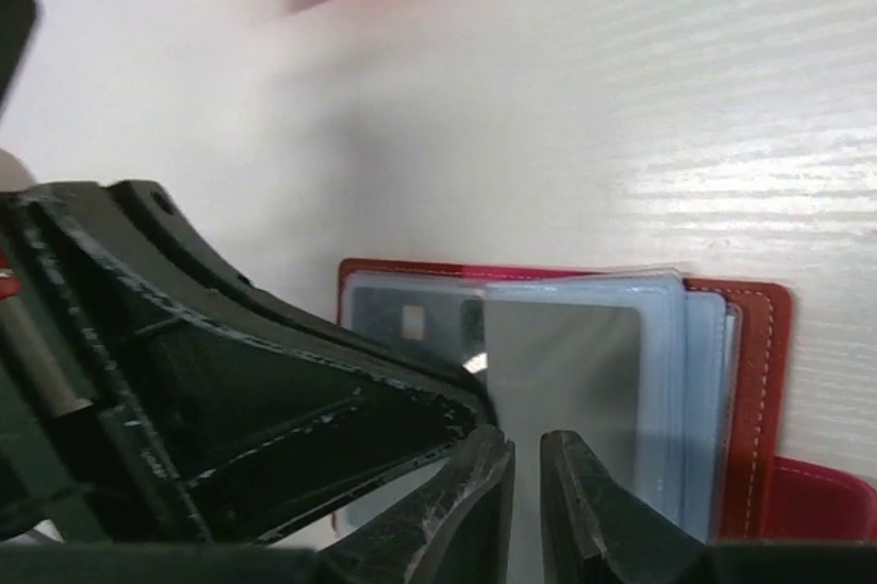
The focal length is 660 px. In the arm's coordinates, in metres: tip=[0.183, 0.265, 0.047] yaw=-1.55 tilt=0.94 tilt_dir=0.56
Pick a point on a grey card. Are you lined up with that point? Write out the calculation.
Grey card: at (558, 380)
Where the gripper would land, going straight down: (613, 415)
Error right in the image ≈ -0.012 m
Error up in the image ≈ 0.010 m
Image right, in the arm's axes = (cos(yaw), sin(yaw)) = (cos(-1.55), sin(-1.55)) = (0.021, -1.000)
Image up, in the arm's axes = (-sin(yaw), cos(yaw)) = (1.000, 0.021)
Move = error right × image right + error up × image up = -0.012 × (0.021, -1.000) + 0.010 × (1.000, 0.021) = (0.010, 0.012) m
Goal = tip + move = (0.183, 0.265) + (0.010, 0.012) = (0.193, 0.277) m
Length of the move = √(0.010² + 0.012²) = 0.016 m
Lined up (within 0.02 m)? 0.016 < 0.02, so yes
